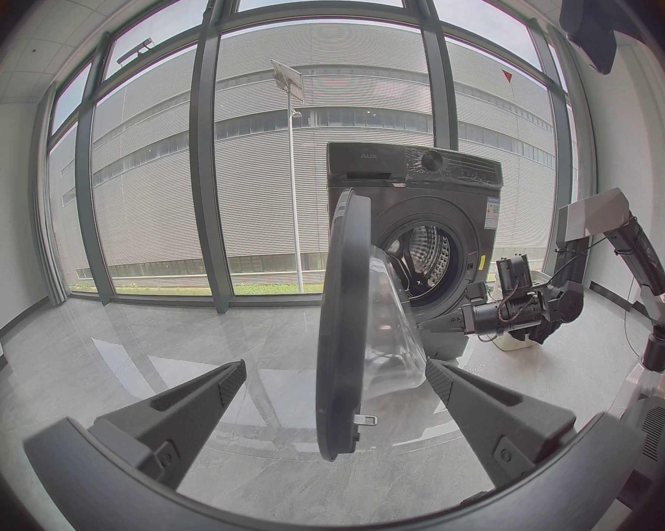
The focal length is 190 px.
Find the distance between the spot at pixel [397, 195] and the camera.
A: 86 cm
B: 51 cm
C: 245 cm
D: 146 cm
B
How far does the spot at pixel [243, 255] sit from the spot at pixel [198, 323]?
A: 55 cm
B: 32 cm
A
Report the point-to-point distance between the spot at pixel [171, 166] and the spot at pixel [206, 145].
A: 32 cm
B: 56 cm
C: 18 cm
A
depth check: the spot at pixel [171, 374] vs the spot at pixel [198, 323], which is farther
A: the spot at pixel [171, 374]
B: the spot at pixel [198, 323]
B
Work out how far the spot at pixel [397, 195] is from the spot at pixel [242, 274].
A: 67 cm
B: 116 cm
B
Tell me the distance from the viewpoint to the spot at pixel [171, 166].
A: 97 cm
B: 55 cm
A
